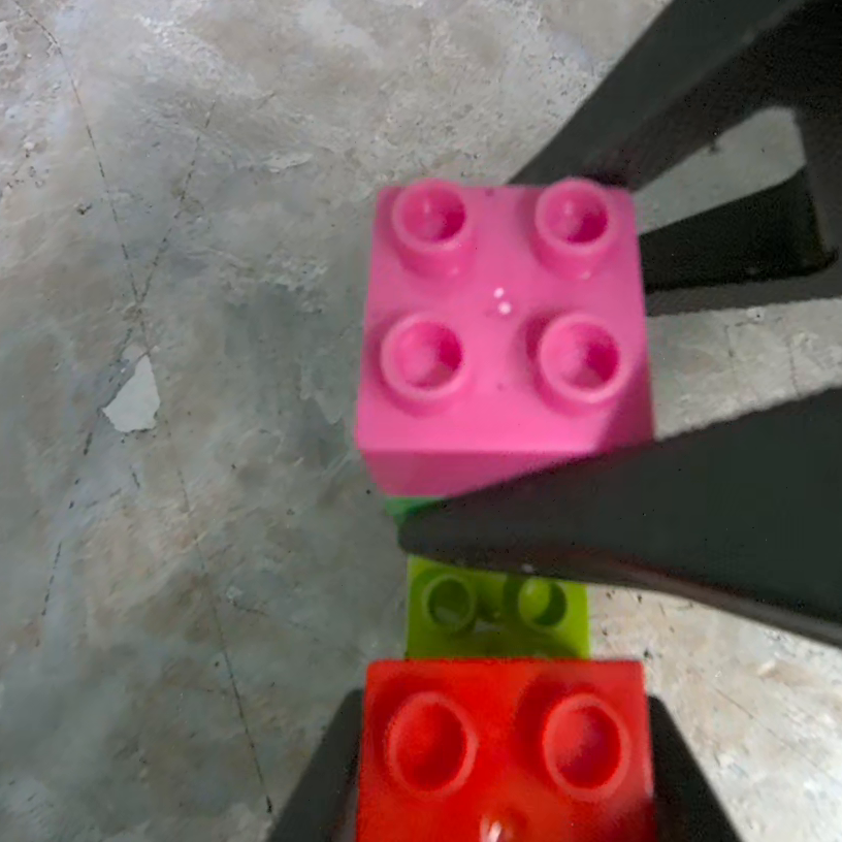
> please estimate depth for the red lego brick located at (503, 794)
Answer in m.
roughly 0.08 meters
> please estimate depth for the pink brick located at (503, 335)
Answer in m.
roughly 0.08 meters
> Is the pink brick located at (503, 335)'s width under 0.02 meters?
no
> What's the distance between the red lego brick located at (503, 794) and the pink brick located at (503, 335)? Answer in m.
roughly 0.05 meters
